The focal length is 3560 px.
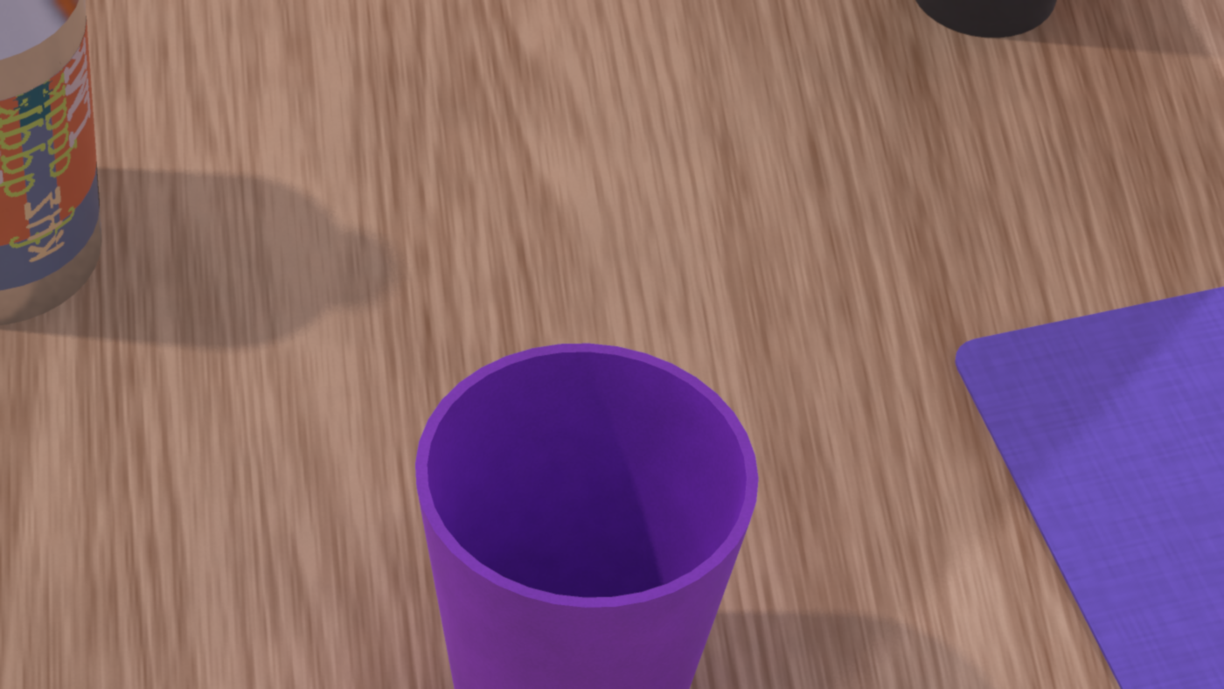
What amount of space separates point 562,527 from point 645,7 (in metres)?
0.25

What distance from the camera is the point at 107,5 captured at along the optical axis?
1137mm

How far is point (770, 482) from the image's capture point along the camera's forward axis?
40.16 inches

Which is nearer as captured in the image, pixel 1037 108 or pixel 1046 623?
pixel 1046 623

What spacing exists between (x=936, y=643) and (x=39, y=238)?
28.1 centimetres

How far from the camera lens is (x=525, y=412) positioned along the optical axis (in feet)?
3.05

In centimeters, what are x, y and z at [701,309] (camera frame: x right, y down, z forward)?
(2.7, -1.1, 106.4)

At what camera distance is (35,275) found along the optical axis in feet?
3.39

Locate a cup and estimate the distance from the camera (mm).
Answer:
(581, 518), 958 mm

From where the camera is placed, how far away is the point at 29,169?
100.2 cm

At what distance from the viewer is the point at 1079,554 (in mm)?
1007

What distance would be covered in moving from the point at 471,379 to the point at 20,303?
0.19 m

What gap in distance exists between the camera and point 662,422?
3.045 ft

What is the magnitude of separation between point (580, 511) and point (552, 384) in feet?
0.15

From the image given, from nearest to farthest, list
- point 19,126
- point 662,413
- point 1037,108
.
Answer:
1. point 662,413
2. point 19,126
3. point 1037,108

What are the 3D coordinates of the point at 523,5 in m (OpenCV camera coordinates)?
(-0.029, -0.109, 1.148)

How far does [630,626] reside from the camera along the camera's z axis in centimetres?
87.6

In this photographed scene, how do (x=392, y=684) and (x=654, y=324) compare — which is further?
(x=654, y=324)
